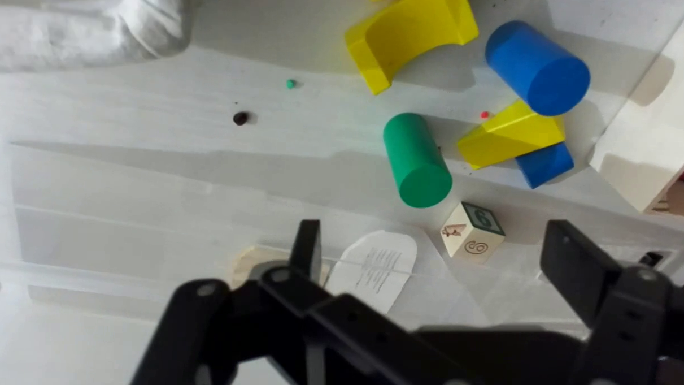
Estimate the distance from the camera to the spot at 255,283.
11.9 cm.
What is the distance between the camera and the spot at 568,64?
18.2 cm.
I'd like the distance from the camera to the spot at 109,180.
26.9 cm.
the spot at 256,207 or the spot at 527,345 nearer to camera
The spot at 527,345.
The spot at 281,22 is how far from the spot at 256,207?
12.5 cm.
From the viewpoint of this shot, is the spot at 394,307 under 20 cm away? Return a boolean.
False
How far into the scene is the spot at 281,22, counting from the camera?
22.0 cm.
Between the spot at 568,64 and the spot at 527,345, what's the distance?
14.2 cm.
